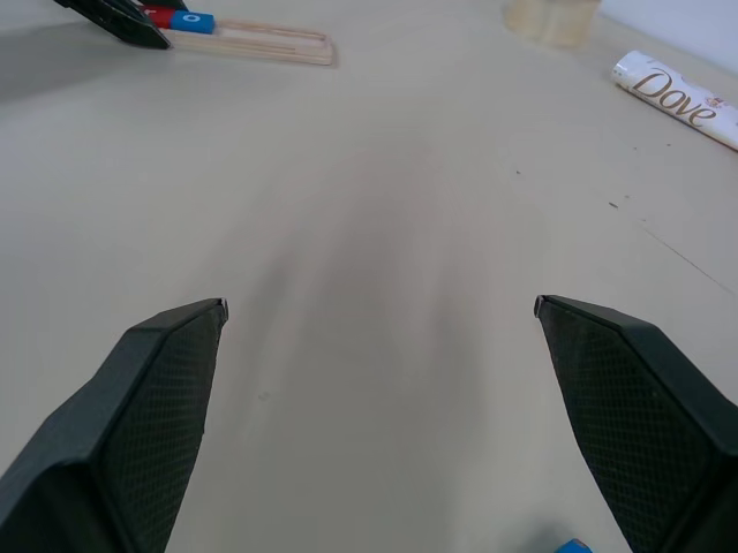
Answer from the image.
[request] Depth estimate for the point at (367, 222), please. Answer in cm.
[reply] 25.0 centimeters
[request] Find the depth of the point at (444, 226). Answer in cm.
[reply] 25.6 centimeters
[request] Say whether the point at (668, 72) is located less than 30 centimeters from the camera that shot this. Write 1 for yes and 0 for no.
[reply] 0
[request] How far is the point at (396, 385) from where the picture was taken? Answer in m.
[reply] 0.184 meters
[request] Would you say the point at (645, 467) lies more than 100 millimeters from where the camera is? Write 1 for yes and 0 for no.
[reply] 0
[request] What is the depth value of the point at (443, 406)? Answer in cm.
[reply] 17.9 centimeters
